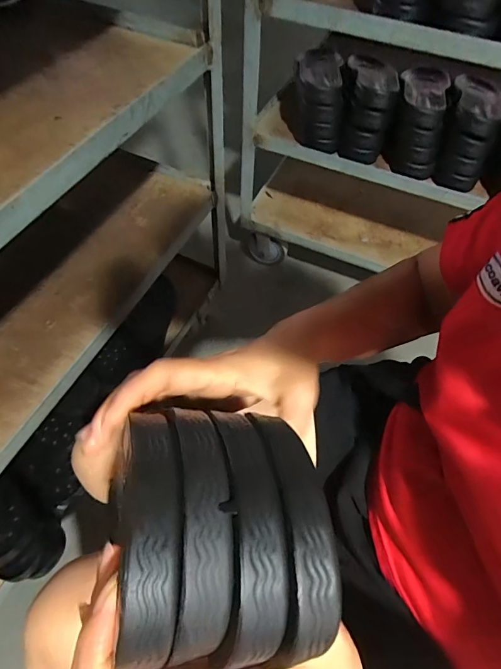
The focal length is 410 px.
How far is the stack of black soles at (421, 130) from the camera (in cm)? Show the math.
Edges: (428, 66), (405, 176)
True size: about 22.6 cm
Size in the image = sqrt((428 - 405)^2 + (176 - 66)^2) = 112 px
Depth = focal length * true size / size in the image = 410 * 22.6 / 112 = 82.7 cm
